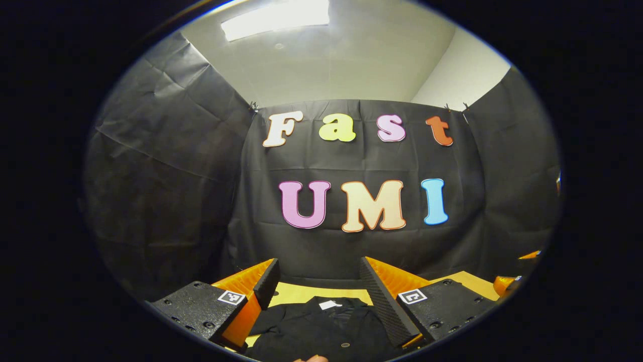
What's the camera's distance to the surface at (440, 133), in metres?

It's 0.720 m away.

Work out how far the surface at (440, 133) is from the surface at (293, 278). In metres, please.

1.296 m or so.

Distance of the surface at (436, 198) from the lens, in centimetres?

Roughly 66.2 cm from the viewpoint.

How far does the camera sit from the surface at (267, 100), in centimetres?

Its depth is about 230.0 cm.

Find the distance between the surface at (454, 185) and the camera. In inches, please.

24.8 in.

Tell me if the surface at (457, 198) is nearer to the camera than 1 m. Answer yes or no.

yes

